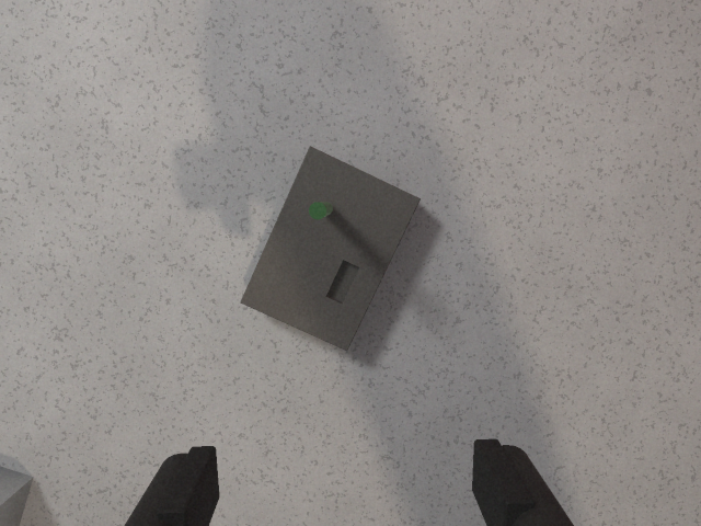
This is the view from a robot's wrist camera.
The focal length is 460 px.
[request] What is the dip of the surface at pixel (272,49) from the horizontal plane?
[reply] 0 deg
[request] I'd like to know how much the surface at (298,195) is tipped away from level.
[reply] 0 deg
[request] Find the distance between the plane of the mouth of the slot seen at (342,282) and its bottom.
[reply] 0.2 inches
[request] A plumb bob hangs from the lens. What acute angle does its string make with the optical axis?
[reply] 8 deg
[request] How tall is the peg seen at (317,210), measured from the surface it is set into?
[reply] 2.5 inches
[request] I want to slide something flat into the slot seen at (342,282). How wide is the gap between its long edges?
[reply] 0.4 inches
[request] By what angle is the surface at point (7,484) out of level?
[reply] 90 deg
